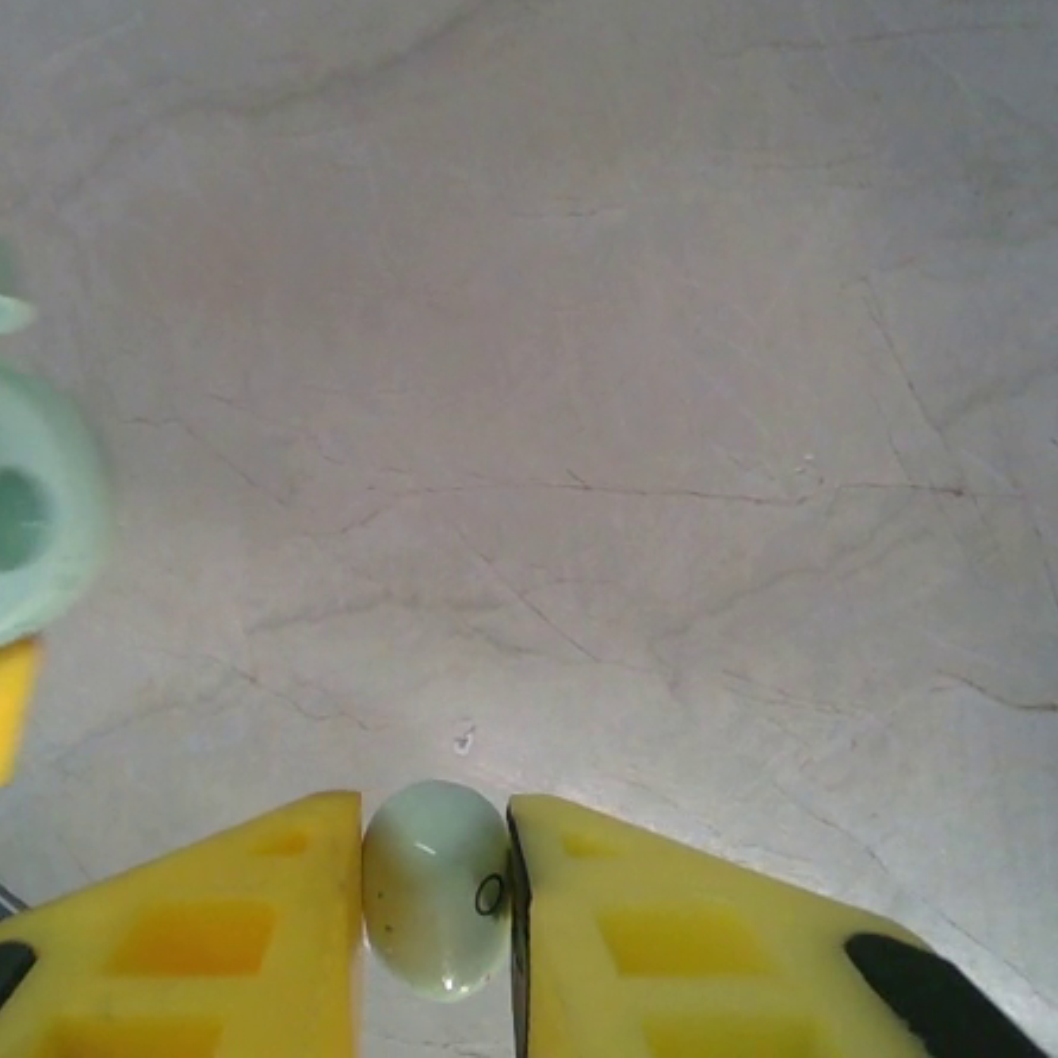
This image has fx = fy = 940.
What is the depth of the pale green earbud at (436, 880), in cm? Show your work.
Real size: about 2.1 cm
Endpoints: (436, 781), (436, 999)
Apparent size = 999 - 781 = 218 px
Distance from the camera = focal length * real size / apparent size = 940 * 2.1 / 218 = 9.1 cm
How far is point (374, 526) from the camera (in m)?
0.315
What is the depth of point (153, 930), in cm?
6.9
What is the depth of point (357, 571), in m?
0.319
